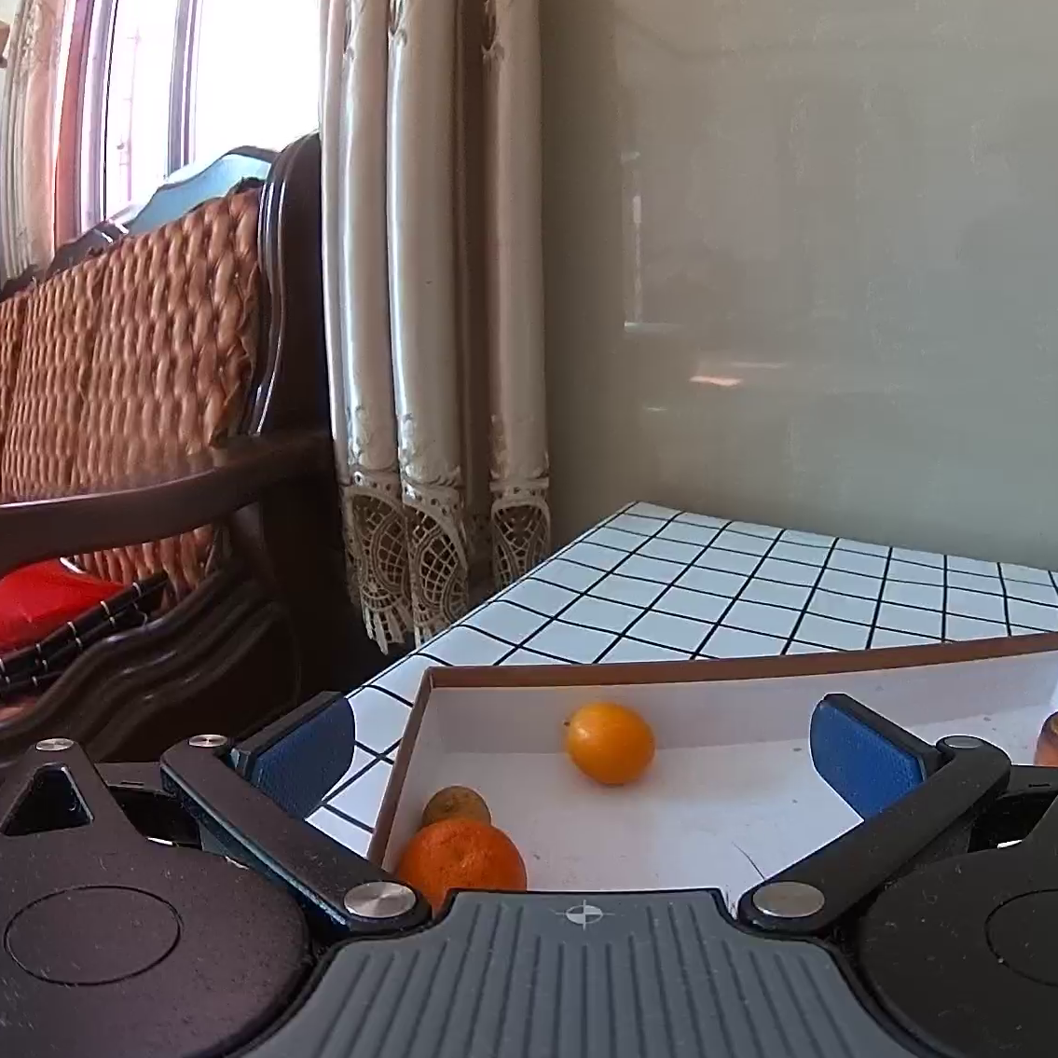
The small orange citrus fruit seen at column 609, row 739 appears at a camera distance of 27 centimeters.
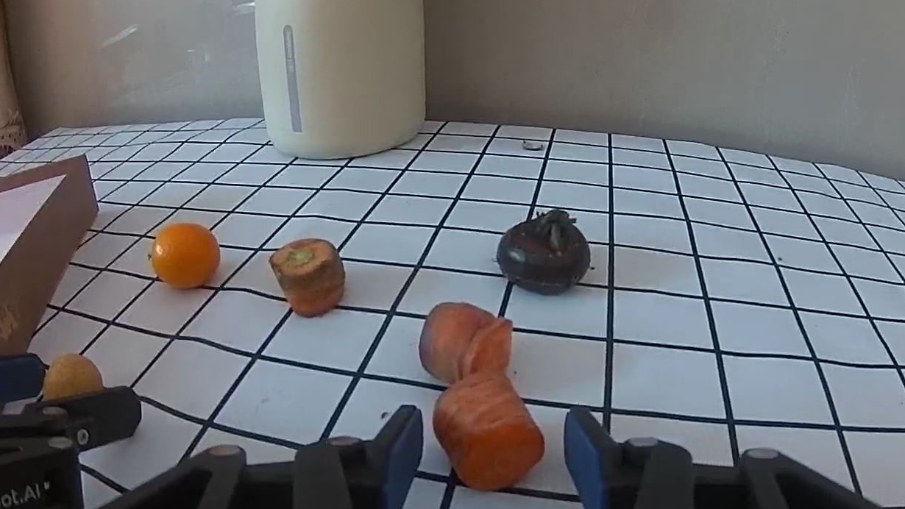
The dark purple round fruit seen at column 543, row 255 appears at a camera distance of 25 centimeters.
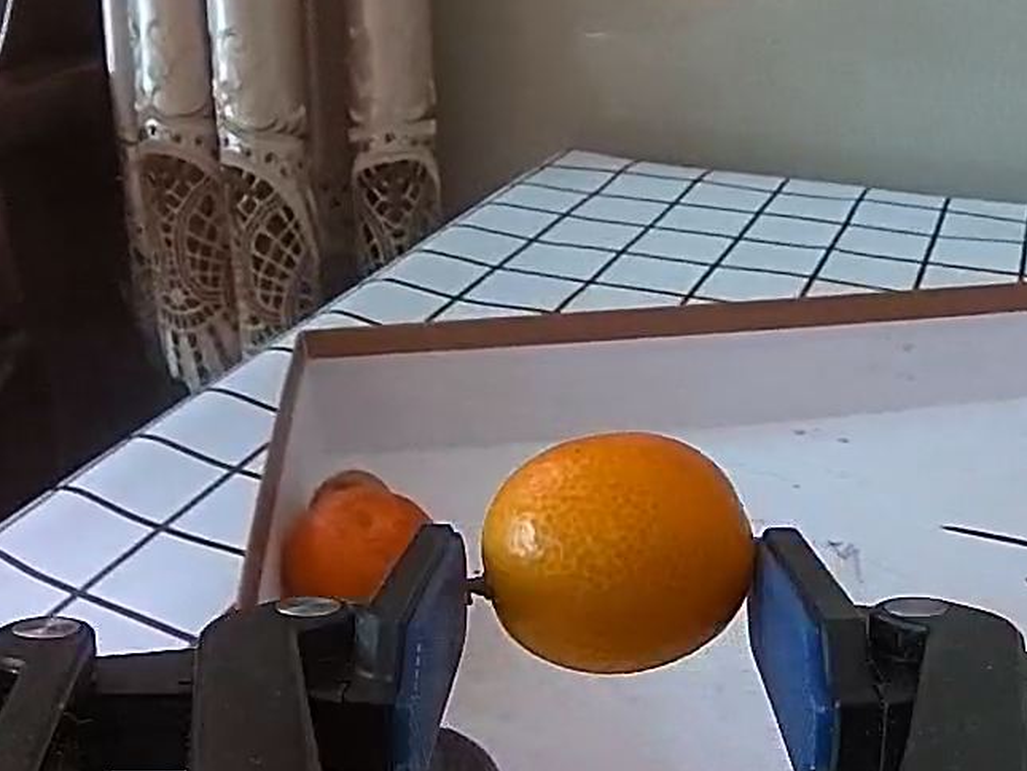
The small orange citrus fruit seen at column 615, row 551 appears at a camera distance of 14 centimeters.
